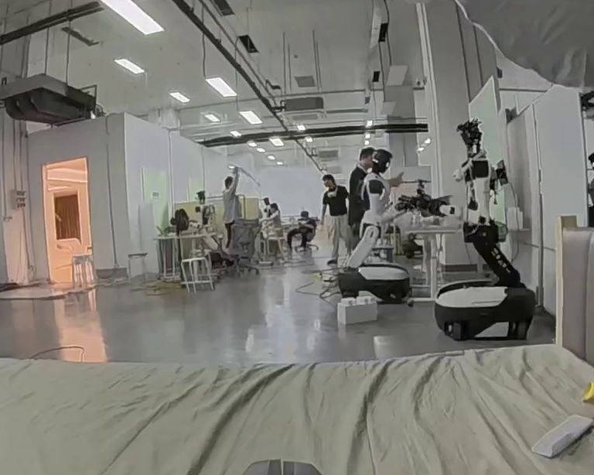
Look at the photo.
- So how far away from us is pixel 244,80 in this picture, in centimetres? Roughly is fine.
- 802 centimetres
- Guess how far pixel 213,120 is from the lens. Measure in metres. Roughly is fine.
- 8.04 metres
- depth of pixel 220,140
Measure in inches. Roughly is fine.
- 303 inches
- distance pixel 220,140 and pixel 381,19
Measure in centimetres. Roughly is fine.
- 355 centimetres
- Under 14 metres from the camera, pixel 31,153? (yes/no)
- yes
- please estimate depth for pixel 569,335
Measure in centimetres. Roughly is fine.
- 106 centimetres
